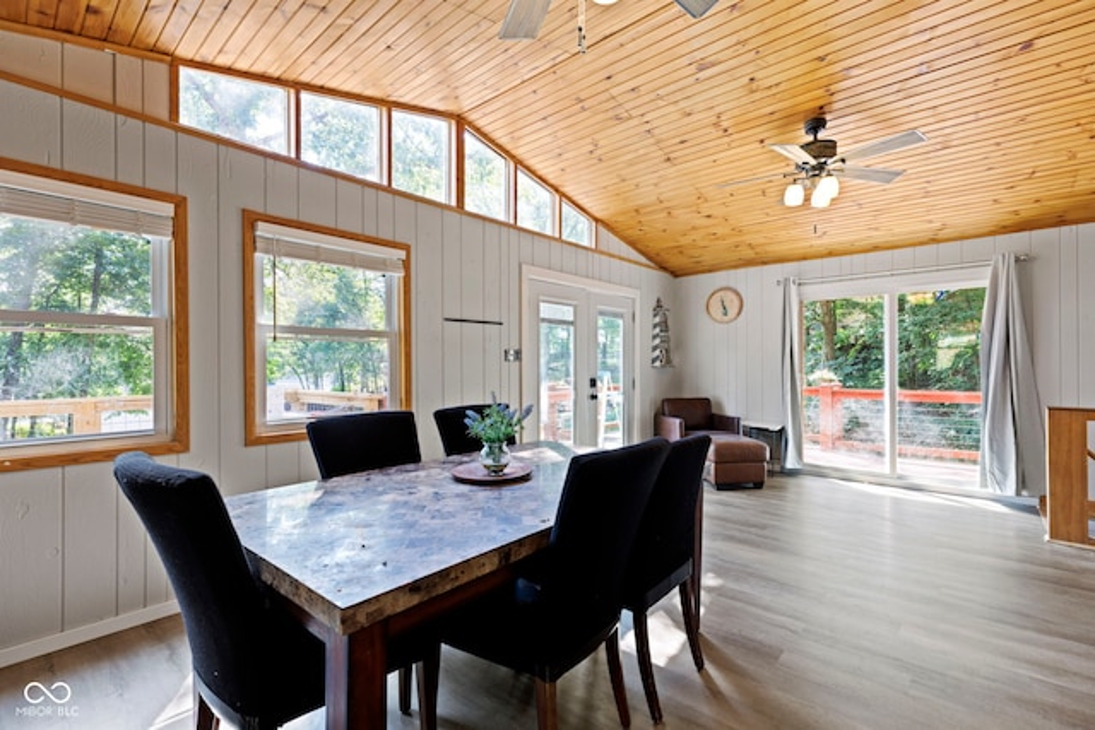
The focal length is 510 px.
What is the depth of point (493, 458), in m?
2.059
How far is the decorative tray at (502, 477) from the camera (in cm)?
205.1
